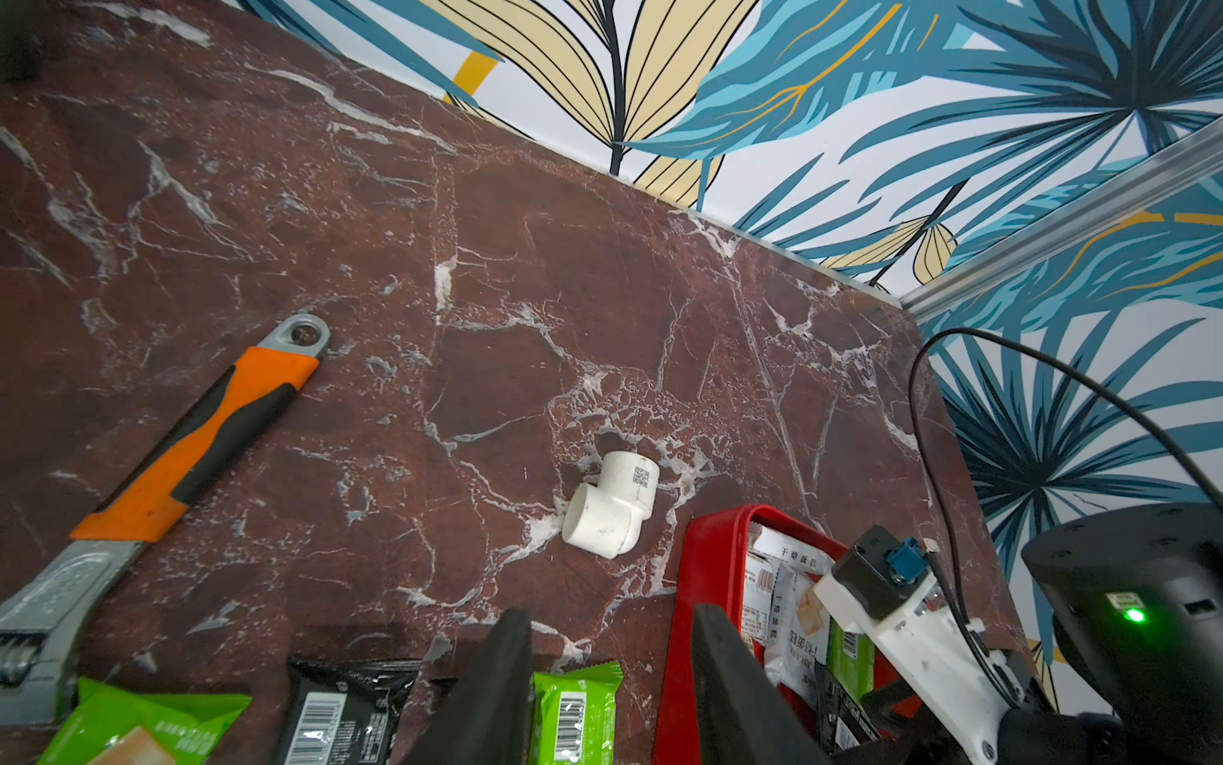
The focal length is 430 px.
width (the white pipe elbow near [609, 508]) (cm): 4.7
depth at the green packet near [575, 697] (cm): 22.2
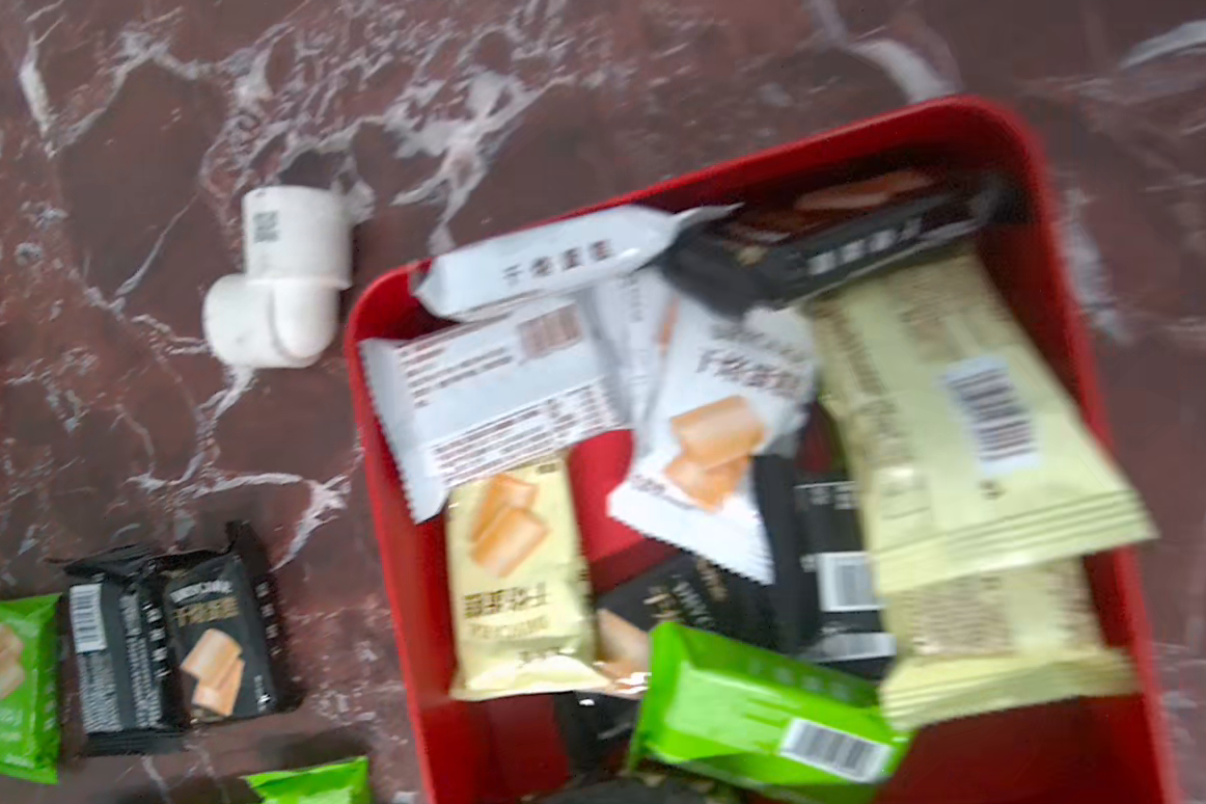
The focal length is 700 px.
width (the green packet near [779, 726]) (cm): 4.0
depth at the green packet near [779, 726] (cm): 19.9
